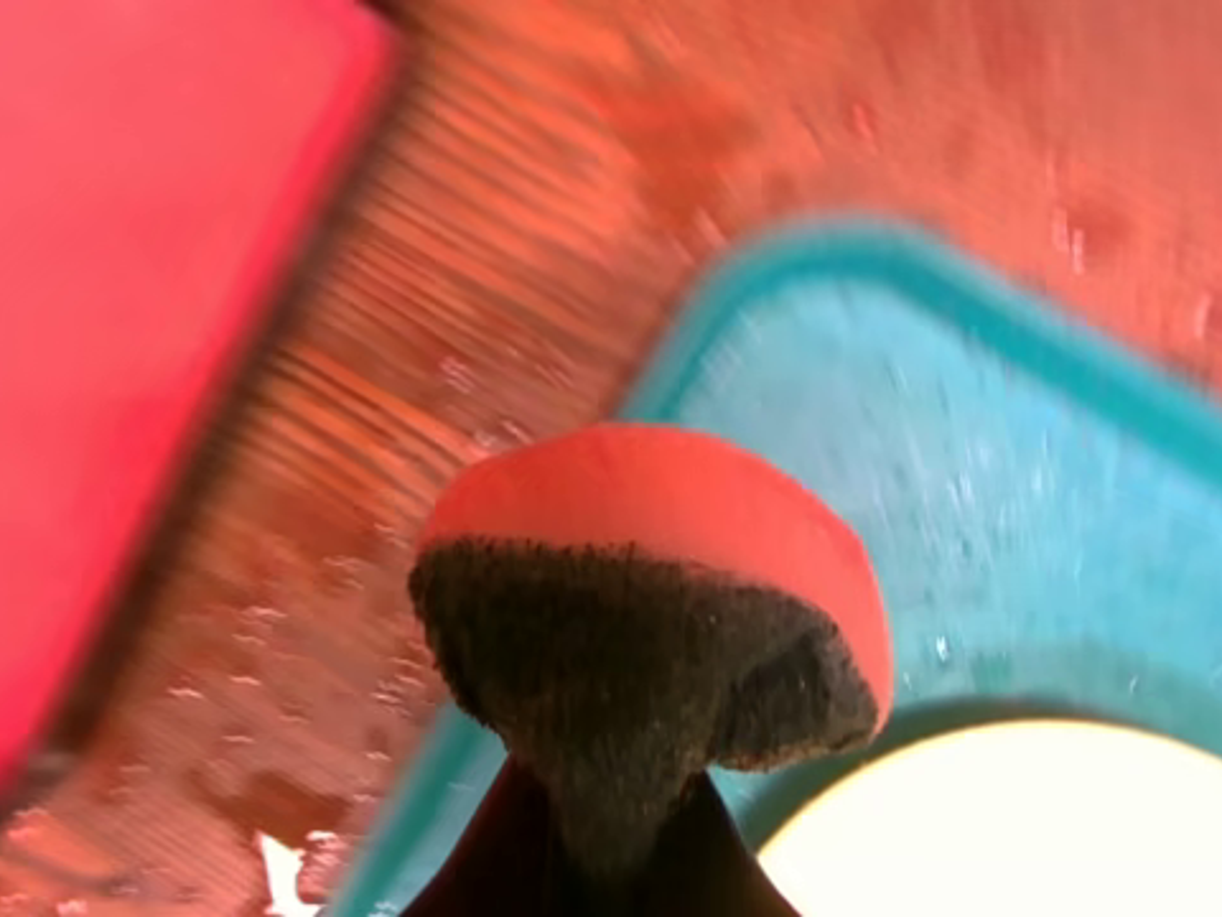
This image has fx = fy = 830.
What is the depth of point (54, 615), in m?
0.23
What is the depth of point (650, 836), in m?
0.07
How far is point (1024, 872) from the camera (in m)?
0.23
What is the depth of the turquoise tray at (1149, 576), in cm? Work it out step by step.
Actual span ~ 10.7 cm
Opposite edges: (985, 716), (1179, 382)
Span in pixels = sqrt((1179 - 985)**2 + (716 - 382)**2) = 386 px
Depth = focal length * actual span / span in pixels = 830 * 10.7 / 386 = 23.0 cm
